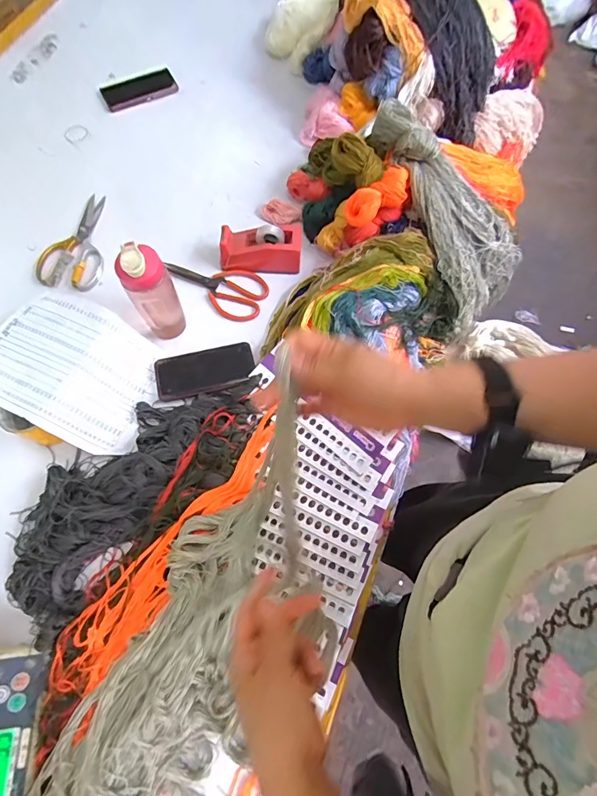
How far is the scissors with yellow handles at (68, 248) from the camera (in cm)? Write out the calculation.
Edges: (91, 195), (90, 290)
Actual size ≈ 17.9 cm
Apparent size = √((91 - 90)² + (290 - 195)²) = 95 px
Focal length ≈ 410 px
Depth = focal length · actual size / apparent size = 410 · 17.9 / 95 = 77.3 cm
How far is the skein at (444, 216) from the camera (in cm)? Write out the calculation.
Edges: (386, 100), (470, 328)
Actual size ≈ 42.7 cm
Apparent size = √((470 - 386)² + (328 - 100)²) = 243 px
Depth = focal length · actual size / apparent size = 410 · 42.7 / 243 = 72.0 cm
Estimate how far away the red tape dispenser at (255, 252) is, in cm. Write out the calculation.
Edges: (219, 248), (301, 248)
Actual size ≈ 15.4 cm
Apparent size = 301 - 219 = 82 px
Depth = focal length · actual size / apparent size = 410 · 15.4 / 82 = 77.0 cm
